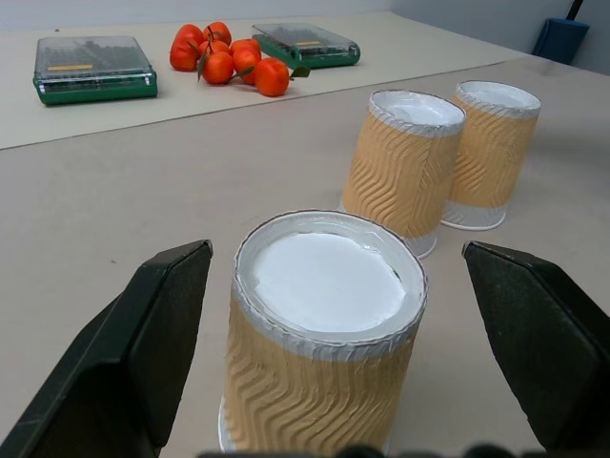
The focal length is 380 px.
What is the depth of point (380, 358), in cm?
9.8
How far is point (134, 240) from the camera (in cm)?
22.7
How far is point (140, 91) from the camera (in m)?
0.394
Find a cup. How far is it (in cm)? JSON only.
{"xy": [324, 334], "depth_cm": 9.5}
